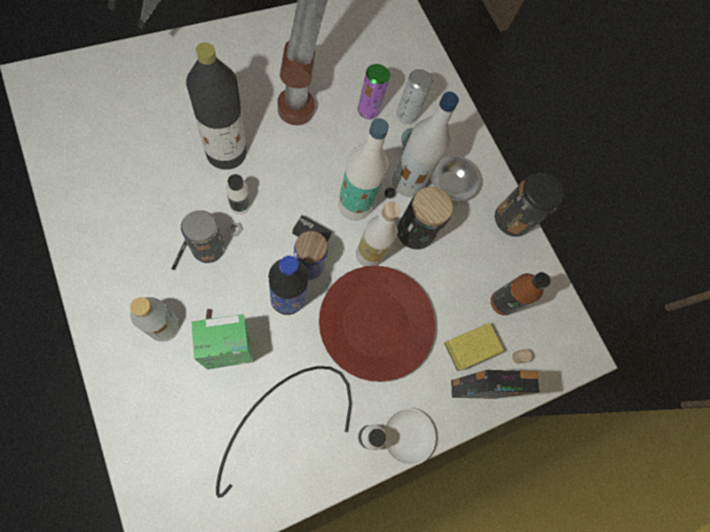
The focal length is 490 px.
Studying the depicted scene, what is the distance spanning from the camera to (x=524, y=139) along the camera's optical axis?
7.044 ft

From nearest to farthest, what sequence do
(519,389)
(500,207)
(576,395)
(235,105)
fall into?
(519,389)
(235,105)
(500,207)
(576,395)

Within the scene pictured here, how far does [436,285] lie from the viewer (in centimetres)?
105.4

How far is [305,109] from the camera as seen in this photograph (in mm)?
1105

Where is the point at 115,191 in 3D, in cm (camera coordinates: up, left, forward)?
(15.3, 49.5, 102.0)

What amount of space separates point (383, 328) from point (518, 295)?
0.271 m

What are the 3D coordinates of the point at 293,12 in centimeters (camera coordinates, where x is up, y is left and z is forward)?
(63.1, 15.4, 122.9)

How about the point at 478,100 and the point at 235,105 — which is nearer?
the point at 235,105

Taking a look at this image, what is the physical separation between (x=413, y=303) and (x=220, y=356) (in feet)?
1.333

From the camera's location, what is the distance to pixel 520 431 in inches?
53.58

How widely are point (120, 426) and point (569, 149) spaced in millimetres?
2033

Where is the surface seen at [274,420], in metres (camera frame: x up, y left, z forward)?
(-0.290, 0.150, 0.924)

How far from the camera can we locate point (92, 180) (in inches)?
40.21

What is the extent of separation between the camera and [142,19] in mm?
908

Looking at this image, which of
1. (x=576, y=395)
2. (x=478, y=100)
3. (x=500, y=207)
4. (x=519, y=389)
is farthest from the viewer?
(x=478, y=100)

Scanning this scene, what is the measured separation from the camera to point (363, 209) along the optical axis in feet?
3.360

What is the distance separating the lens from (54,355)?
161.5 cm

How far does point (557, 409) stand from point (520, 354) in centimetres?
95.6

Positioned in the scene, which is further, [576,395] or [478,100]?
[478,100]

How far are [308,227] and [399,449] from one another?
0.473 metres

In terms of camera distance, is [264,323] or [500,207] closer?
[264,323]

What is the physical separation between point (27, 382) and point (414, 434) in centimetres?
132.4

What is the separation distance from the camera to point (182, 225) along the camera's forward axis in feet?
2.923
